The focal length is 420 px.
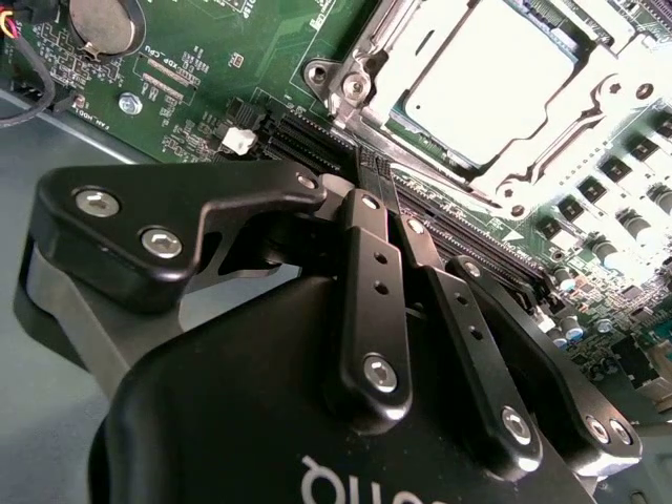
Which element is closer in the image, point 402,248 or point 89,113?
point 402,248

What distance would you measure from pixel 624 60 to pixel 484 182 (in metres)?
0.056

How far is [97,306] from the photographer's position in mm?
72

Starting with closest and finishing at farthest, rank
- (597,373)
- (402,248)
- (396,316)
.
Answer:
(396,316) < (402,248) < (597,373)

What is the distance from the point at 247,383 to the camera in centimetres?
6.5

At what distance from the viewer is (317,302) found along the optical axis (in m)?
0.088

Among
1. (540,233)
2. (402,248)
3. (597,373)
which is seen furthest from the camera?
(597,373)

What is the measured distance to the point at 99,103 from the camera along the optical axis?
15.4 centimetres

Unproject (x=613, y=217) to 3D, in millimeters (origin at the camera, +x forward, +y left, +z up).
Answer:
(169, -115, 13)

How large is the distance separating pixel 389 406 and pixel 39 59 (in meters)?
0.151

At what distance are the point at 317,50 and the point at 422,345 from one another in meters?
0.103

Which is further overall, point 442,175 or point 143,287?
point 442,175

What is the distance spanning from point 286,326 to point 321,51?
3.98 inches

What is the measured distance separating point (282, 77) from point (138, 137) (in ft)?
0.206

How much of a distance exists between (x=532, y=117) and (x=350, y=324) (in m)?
0.109

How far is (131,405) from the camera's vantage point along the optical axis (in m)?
0.056

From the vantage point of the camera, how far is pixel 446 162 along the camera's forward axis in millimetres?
157

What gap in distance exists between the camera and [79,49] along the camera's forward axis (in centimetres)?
13.6

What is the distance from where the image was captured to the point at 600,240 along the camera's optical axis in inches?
6.94

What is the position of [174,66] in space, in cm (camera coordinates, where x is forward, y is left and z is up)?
(14.5, 5.6, 6.4)

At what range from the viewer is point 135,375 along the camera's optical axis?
0.197 ft

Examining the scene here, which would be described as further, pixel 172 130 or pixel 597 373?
pixel 597 373

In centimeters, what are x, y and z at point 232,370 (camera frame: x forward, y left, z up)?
(6.6, 1.6, -1.9)
